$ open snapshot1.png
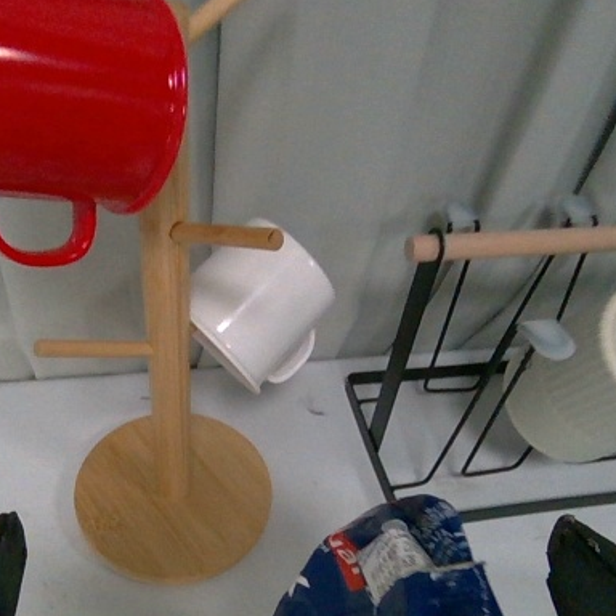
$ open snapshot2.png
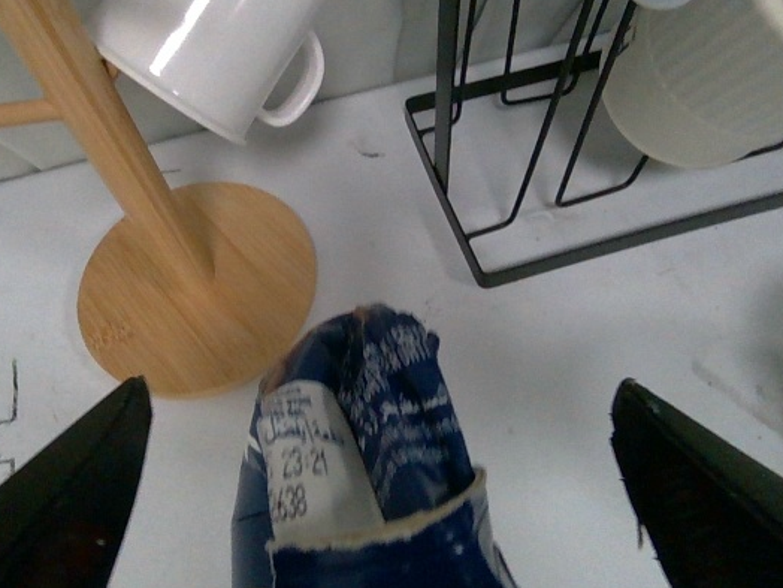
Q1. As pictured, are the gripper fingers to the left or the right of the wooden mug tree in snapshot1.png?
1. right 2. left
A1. 1. right

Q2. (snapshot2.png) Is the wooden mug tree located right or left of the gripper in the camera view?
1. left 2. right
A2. 1. left

